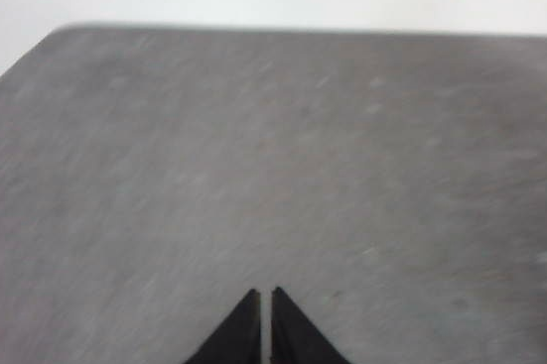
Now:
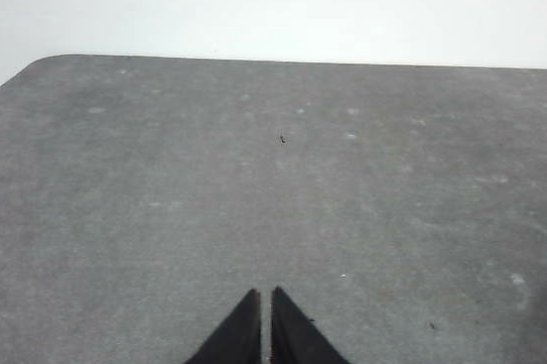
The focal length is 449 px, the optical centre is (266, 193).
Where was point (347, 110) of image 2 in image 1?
[371, 81]
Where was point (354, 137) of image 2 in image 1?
[378, 109]
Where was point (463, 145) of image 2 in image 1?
[490, 118]
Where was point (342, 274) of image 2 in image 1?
[368, 249]
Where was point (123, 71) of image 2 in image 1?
[142, 41]
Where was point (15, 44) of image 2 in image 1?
[33, 12]
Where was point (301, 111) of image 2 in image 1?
[323, 82]
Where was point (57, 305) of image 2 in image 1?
[89, 277]
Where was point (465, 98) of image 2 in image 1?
[492, 68]
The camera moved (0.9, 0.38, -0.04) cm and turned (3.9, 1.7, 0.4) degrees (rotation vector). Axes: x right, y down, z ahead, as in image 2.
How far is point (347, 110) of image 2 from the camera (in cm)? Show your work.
Match in image 1: (371, 81)
Lens distortion: small
Corrected for the turn = (371, 81) rotated by (-3.9, -1.7, -0.4) degrees = (355, 113)
Disparity in x = 355 − 347 = 8 px, too small to triangulate
Depth ≈ 55.8 cm
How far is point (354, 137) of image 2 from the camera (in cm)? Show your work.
Match in image 1: (378, 109)
Lens distortion: small
Corrected for the turn = (378, 109) rotated by (-3.9, -1.7, -0.4) degrees = (362, 140)
Disparity in x = 362 − 354 = 8 px, too small to triangulate
Depth ≈ 49.2 cm
